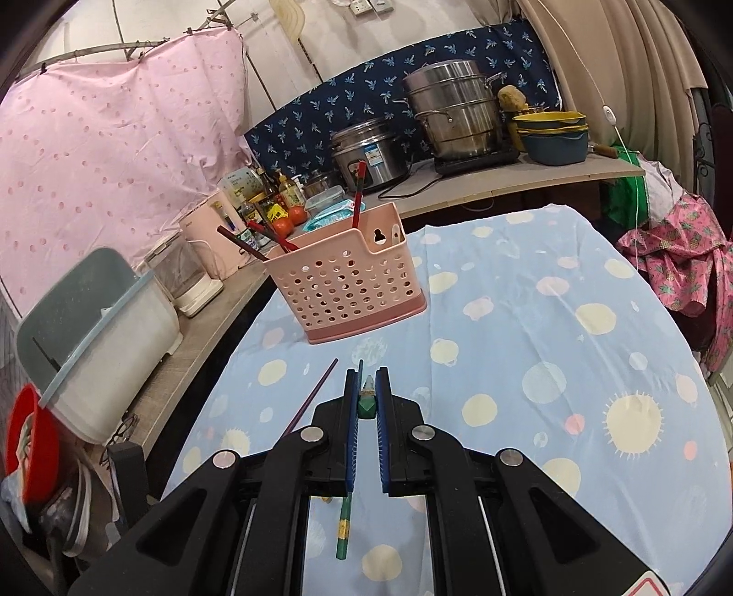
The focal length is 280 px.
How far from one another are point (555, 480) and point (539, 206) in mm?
734

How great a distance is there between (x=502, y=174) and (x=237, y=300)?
0.756 m

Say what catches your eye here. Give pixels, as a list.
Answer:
- white tub (101, 339)

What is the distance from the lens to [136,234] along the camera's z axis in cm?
64.6

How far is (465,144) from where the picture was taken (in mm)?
719

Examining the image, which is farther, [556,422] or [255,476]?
[556,422]

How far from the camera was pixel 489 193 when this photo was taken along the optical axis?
0.604m

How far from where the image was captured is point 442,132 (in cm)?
71.9

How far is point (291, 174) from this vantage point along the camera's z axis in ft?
4.244

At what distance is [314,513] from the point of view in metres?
0.215

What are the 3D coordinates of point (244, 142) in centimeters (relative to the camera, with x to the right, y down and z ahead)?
(-61.8, -82.7, 115.0)

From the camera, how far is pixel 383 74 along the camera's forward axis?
2.856ft

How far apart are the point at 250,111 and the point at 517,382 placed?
160.9 cm

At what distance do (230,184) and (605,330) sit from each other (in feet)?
4.450

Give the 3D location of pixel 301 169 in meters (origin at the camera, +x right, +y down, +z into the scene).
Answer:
(-0.330, -0.686, 1.261)

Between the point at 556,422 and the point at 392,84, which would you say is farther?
the point at 392,84

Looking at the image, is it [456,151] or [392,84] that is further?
[392,84]

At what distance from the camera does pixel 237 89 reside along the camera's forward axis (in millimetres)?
975
